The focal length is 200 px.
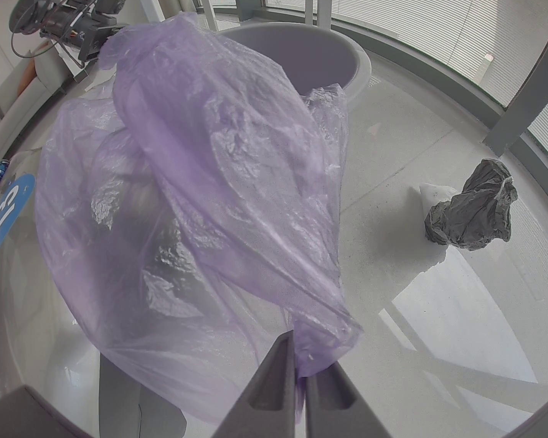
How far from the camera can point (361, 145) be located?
372mm

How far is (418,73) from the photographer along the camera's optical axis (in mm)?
459

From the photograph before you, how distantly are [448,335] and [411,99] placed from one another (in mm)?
564

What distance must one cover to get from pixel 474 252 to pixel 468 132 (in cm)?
34.9

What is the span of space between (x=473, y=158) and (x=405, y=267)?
0.352 metres

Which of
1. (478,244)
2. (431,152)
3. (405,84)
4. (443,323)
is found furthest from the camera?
(405,84)

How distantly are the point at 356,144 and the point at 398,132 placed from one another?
113mm

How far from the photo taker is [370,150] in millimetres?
365

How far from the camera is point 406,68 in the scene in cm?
48.1

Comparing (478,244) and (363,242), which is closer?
(478,244)

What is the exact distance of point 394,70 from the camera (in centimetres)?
48.0

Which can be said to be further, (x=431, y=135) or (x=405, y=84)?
(x=405, y=84)

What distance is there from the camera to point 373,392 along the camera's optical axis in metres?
0.197

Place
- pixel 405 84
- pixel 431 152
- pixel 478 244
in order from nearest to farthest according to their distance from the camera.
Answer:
1. pixel 478 244
2. pixel 431 152
3. pixel 405 84

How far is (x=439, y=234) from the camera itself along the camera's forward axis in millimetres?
240

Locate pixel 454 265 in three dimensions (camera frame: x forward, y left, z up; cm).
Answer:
(24.6, -30.3, -7.6)

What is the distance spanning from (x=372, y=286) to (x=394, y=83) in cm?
57.3

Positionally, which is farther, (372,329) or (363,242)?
(363,242)

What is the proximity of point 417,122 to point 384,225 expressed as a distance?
0.305 metres

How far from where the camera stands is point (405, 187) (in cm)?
32.2

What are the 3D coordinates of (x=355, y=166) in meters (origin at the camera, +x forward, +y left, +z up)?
(0.355, -0.155, 0.103)

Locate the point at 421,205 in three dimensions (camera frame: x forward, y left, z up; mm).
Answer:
(302, -267, 28)

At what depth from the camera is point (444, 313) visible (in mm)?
221
